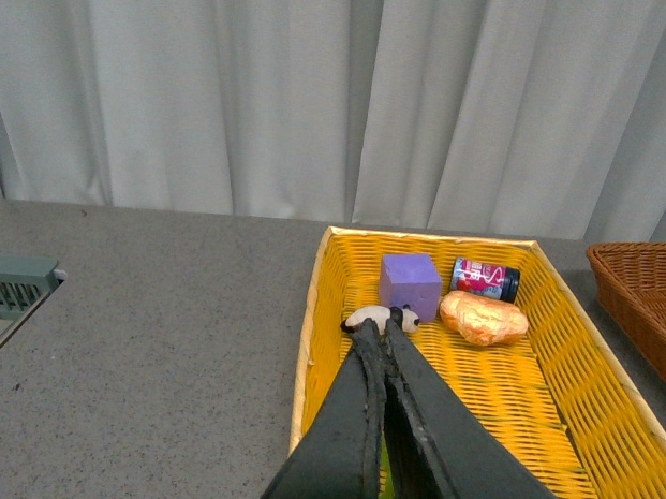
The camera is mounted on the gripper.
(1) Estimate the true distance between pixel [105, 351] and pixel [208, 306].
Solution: 0.122 m
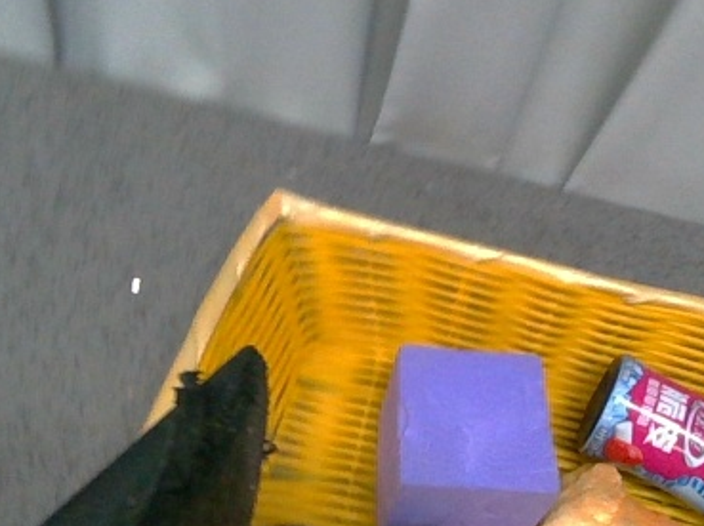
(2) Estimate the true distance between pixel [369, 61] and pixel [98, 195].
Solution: 0.165 m
